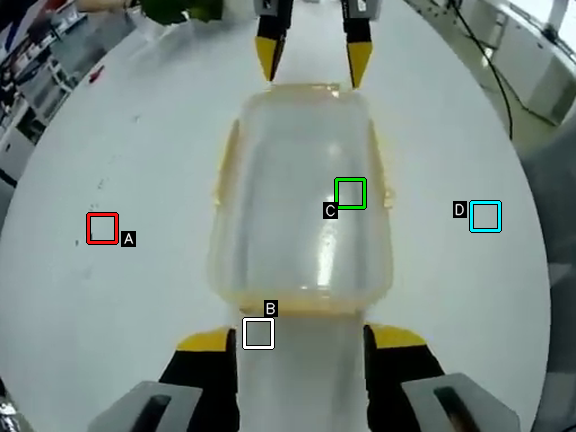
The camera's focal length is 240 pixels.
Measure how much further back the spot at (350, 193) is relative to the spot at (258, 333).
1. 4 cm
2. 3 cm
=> 1. 4 cm
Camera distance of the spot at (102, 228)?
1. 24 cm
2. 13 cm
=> 1. 24 cm
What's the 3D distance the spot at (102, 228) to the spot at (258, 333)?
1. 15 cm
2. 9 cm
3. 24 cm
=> 3. 24 cm
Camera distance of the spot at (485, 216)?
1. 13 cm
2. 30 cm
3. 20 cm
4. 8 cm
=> 3. 20 cm
